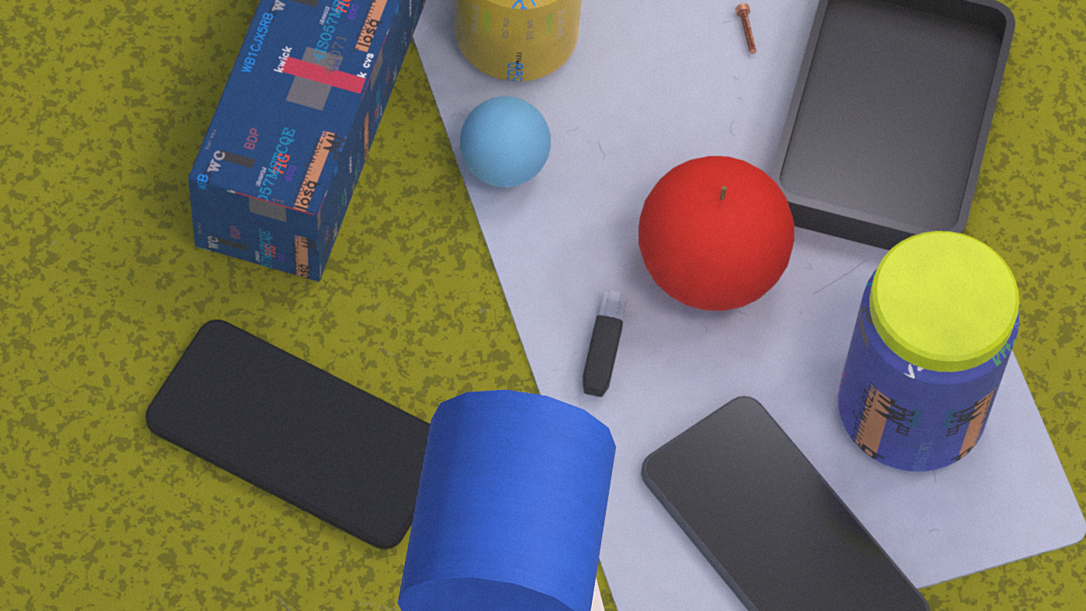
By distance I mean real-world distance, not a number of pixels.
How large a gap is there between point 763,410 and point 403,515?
0.186 metres

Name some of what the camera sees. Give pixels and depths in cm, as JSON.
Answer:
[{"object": "tray", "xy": [892, 116], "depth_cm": 182.7}, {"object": "phone", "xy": [294, 432], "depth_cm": 172.7}]

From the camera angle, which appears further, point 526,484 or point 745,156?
point 745,156

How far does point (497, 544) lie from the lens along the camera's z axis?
3.148 feet

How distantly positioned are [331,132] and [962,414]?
33.6 cm

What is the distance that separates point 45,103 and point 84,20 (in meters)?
0.054

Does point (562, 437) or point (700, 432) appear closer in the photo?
point (562, 437)

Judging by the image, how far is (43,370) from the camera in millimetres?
1746

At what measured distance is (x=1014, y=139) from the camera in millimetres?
1830

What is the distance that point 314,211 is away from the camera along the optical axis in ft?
5.611

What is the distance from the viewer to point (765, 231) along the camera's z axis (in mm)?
1723

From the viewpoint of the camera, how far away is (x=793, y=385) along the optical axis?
5.762 ft

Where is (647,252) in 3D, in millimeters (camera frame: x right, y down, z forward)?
(51, -26, 1740)

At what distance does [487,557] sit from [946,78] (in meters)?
0.929

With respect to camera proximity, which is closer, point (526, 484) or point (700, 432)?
point (526, 484)

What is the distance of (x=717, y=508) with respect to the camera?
5.625 ft

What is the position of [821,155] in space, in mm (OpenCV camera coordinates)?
(143, -77, 1815)

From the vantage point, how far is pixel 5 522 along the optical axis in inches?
67.21
